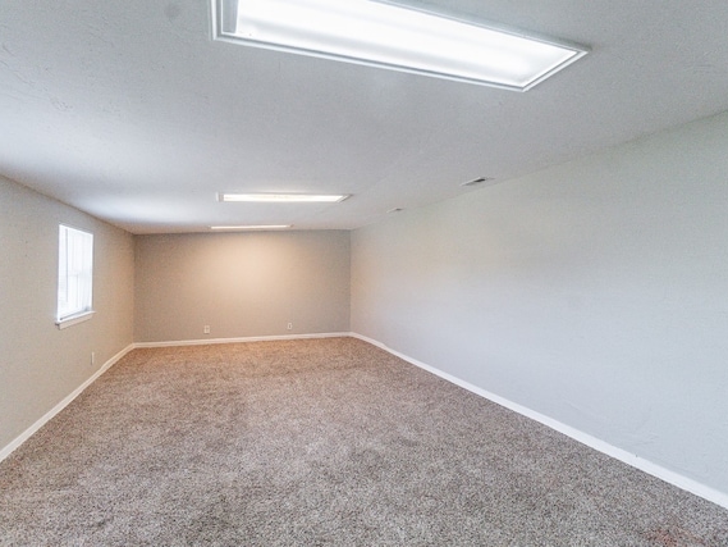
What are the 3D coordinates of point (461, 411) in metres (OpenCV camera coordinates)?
(0.91, 1.28, 3.69)

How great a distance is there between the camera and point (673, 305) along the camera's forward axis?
2402 mm

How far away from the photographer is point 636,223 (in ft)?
8.56

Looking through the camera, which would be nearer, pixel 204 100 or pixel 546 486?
pixel 204 100

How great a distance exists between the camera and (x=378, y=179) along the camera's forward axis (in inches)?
136

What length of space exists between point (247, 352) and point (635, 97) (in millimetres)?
5988

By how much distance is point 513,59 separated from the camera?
1.59 metres

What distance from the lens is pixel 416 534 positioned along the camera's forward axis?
6.54 ft

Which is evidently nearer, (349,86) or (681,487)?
(349,86)

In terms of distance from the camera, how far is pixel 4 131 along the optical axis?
212 cm

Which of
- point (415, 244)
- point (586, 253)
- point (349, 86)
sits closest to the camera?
point (349, 86)

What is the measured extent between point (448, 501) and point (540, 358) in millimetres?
1641

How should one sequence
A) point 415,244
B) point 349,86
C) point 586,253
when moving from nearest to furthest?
point 349,86
point 586,253
point 415,244

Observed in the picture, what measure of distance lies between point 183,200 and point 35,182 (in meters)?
1.16

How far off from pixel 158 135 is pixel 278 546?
2.22 meters

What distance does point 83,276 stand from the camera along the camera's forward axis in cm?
475

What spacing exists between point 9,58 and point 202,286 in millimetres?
6178

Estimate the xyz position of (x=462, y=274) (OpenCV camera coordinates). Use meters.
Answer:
(1.11, 0.01, 4.46)

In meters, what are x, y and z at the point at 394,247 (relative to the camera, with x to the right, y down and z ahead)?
(0.48, -0.39, 6.13)

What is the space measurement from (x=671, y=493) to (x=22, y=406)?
4.53 m

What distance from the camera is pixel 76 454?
297 centimetres

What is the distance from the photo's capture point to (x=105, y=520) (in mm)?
2170
